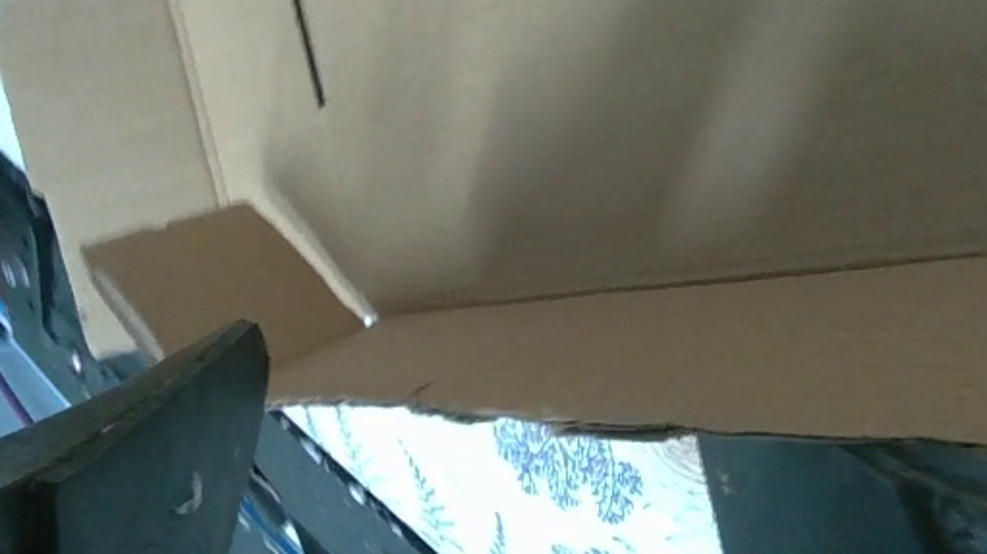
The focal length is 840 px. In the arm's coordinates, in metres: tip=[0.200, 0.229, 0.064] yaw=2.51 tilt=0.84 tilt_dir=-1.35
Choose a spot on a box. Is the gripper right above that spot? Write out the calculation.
Box: at (696, 93)
Spot straight below the gripper: (638, 240)
Error right in the picture ≈ 0.010 m
Error up in the picture ≈ 0.035 m
Picture right, in the arm's axes = (cos(yaw), sin(yaw)) = (cos(2.51), sin(2.51)) = (-0.807, 0.590)
Picture up, in the arm's axes = (-sin(yaw), cos(yaw)) = (-0.590, -0.807)
Move = error right · picture right + error up · picture up = 0.010 · (-0.807, 0.590) + 0.035 · (-0.590, -0.807) = (-0.029, -0.022) m
Goal = tip + move = (0.200, 0.229) + (-0.029, -0.022) = (0.171, 0.207) m
Distance to move = √((-0.029)² + (-0.022)²) = 0.036 m
Lined up (within 0.02 m)? 0.036 ≥ 0.02, so no
